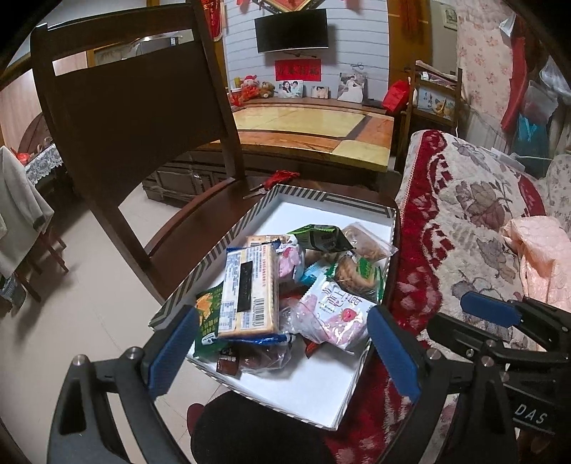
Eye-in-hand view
Euclidean distance the shallow striped box seen at (314, 389) to the stone-topped coffee table seen at (314, 129): 83 cm
range to the dark green bag seen at (321, 237): 24 cm
distance the pink strawberry packet seen at (339, 311) to the green-label cookie pack seen at (357, 275): 5 cm
measured depth of the green-label cookie pack seen at (357, 275): 23 cm
the surface at (306, 132) depth: 73 cm
the long cracker pack seen at (250, 296) vs the floral red-and-cream sofa cover seen at (464, 221) nearer: the long cracker pack
point-to-point distance the dark green bag seen at (321, 237)–the floral red-and-cream sofa cover seen at (464, 221): 39 cm
deeper of the stone-topped coffee table seen at (314, 129) and the surface at (344, 355): the stone-topped coffee table seen at (314, 129)
